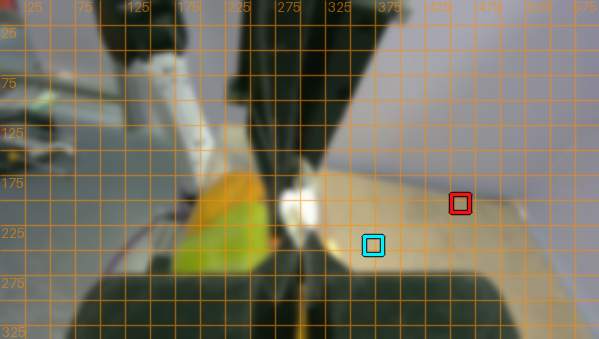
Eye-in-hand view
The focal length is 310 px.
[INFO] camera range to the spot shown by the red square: 798 mm
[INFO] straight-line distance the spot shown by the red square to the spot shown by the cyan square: 319 mm
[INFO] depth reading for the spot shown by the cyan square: 635 mm
